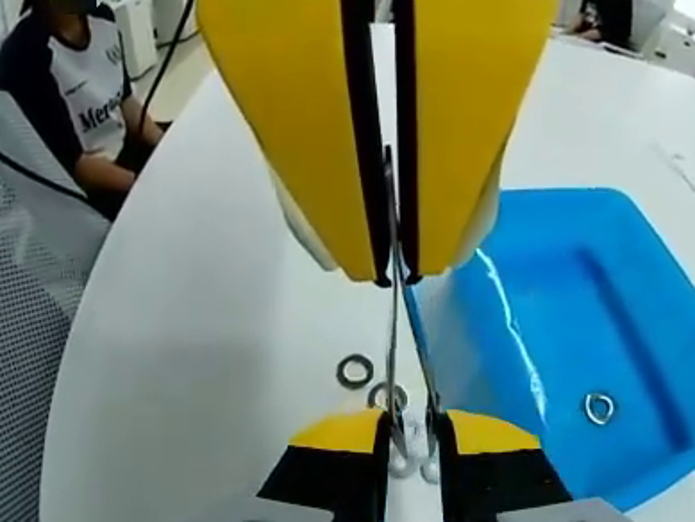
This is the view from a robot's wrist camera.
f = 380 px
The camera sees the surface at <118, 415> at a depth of 16.7 centimeters.
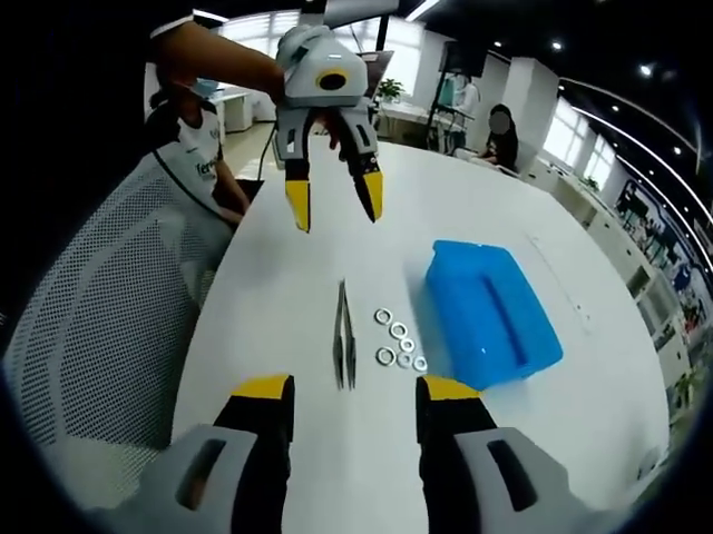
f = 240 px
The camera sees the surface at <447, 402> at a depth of 7.8 centimeters.
